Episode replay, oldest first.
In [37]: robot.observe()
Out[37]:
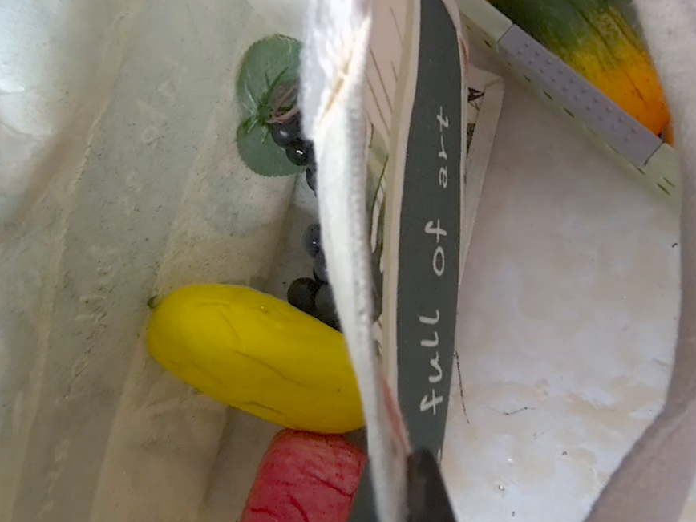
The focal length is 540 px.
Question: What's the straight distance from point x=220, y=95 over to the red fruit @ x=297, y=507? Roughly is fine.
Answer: Around 183 millimeters

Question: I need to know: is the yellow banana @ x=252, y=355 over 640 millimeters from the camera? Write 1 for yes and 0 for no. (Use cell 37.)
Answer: 0

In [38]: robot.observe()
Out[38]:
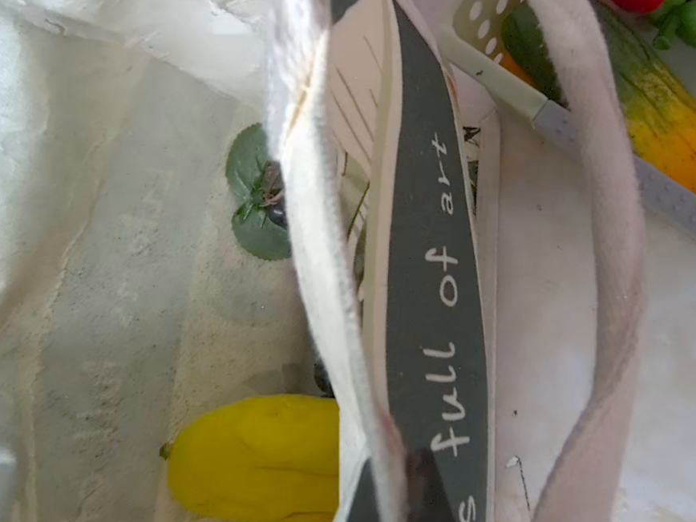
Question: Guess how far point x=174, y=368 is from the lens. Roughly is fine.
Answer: Around 277 millimeters

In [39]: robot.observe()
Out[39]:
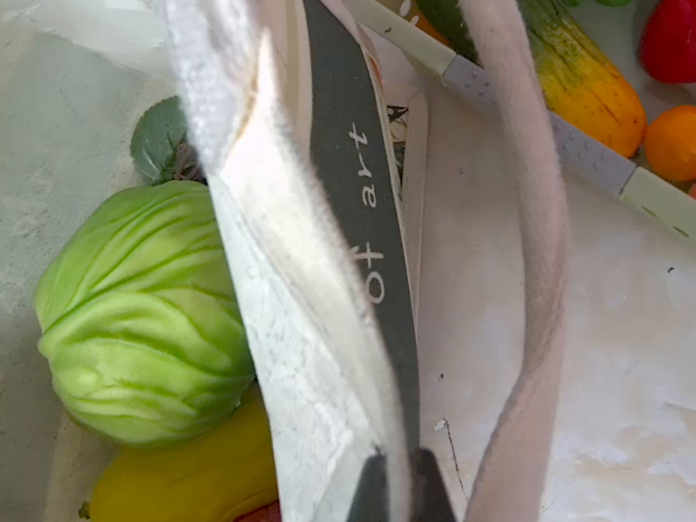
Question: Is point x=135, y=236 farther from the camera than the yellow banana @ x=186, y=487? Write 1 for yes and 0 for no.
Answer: 0

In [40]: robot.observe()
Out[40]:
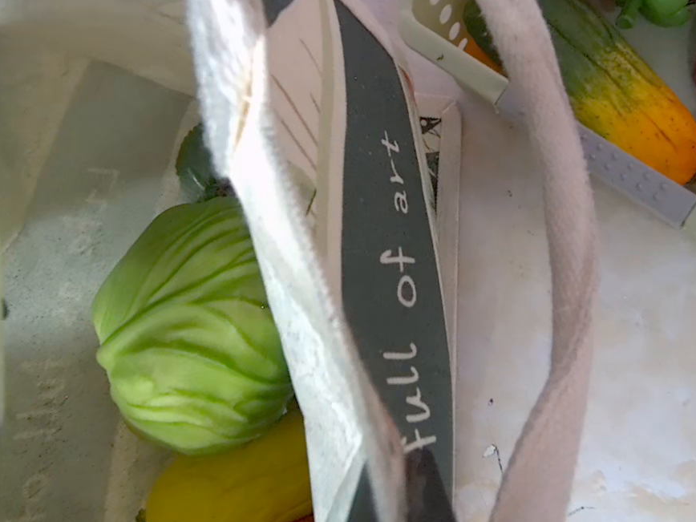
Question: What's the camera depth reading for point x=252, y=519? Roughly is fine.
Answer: Around 257 millimeters

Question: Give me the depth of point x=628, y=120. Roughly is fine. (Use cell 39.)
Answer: Around 227 millimeters

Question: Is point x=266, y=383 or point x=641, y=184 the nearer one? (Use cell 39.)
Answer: Point x=266, y=383

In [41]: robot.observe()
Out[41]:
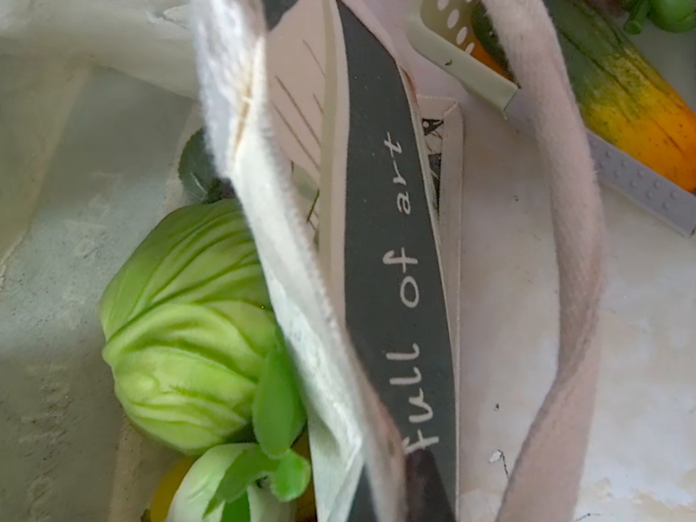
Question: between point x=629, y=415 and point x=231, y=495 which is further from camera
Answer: Point x=629, y=415

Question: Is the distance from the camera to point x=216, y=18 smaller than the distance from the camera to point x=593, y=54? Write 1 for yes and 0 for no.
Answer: 1

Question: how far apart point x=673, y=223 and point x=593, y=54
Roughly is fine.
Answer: Around 85 millimeters

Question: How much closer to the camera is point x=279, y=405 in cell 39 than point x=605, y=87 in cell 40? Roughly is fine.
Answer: 117 millimeters

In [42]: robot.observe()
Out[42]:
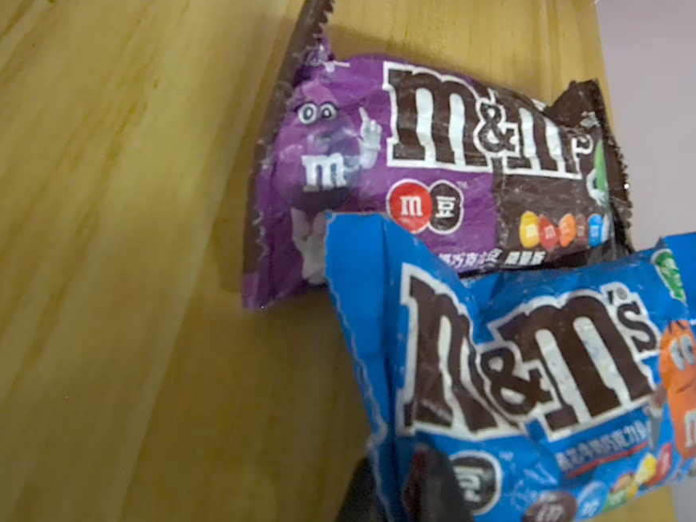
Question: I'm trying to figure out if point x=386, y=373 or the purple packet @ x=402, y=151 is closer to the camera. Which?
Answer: Point x=386, y=373

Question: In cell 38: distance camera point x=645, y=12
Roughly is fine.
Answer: Around 221 millimeters

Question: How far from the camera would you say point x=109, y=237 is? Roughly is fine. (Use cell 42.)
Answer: Around 101 millimeters

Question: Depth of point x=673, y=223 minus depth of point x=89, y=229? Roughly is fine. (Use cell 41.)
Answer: Around -77 millimeters

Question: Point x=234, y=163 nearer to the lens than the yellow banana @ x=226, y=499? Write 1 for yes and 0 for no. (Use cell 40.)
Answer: 1

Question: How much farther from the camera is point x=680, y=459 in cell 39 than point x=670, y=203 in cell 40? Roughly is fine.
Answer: 61 millimeters

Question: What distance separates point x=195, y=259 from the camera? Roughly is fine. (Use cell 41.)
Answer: Around 222 millimeters

